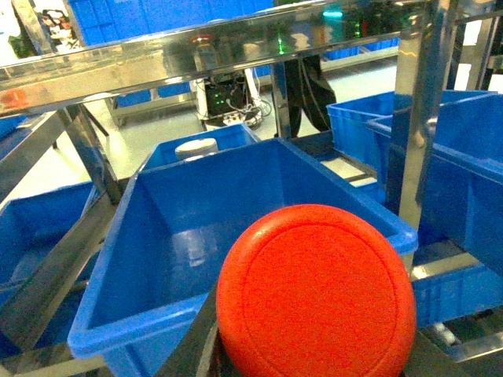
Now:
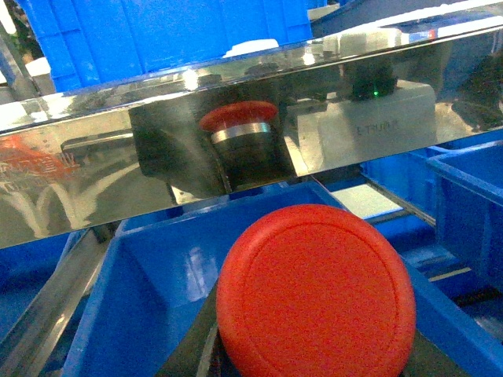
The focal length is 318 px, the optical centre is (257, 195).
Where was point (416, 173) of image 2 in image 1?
[369, 138]
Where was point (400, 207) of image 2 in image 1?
[362, 170]
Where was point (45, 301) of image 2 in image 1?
[74, 236]
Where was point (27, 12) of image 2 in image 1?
[73, 9]
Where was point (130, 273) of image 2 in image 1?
[143, 201]
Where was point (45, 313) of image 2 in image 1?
[75, 245]
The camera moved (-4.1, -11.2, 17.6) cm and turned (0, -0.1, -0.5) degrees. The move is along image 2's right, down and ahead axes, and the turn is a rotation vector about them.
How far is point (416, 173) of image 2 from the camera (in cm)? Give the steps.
In image 1: (369, 138)
Lens distortion: small
With the camera's turn undone = (369, 138) rotated by (0, 0.1, 0.5) degrees = (370, 139)
Disparity in x = 370 − 416 = -46 px
Pixels from centre = 370 − 257 = 113 px
Depth = (focal length × move right − pixels from centre × move ahead) ÷ disparity = (318 × (-4.1) − 113 × 17.6) ÷ (-46) = (-1303.8 − 1988.8) ÷ (-46) = -3292.6 ÷ (-46) = 71.6 cm
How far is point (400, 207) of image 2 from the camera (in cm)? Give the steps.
In image 1: (362, 170)
Lens distortion: small
With the camera's turn undone = (362, 170) rotated by (0, 0.1, 0.5) degrees = (363, 171)
Disparity in x = 363 − 400 = -37 px
Pixels from centre = 363 − 257 = 106 px
Depth = (focal length × move right − pixels from centre × move ahead) ÷ disparity = (318 × (-4.1) − 106 × 17.6) ÷ (-37) = (-1303.8 − 1865.6) ÷ (-37) = -3169.4 ÷ (-37) = 85.7 cm
